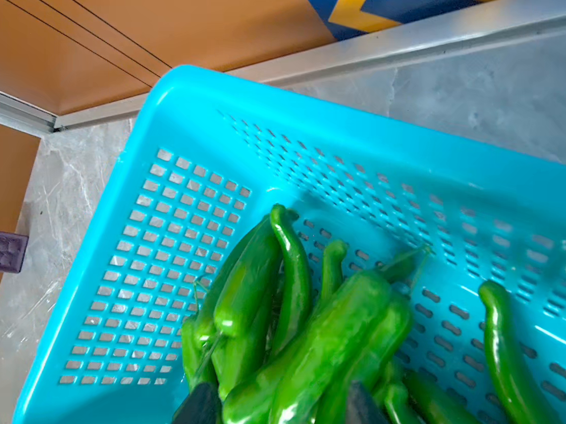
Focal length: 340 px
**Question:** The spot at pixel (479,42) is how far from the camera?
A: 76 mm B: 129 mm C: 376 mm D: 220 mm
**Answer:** D: 220 mm

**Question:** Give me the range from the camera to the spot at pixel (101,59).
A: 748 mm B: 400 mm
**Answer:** B: 400 mm

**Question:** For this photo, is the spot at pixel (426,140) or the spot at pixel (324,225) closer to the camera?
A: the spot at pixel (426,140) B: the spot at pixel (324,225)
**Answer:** A: the spot at pixel (426,140)

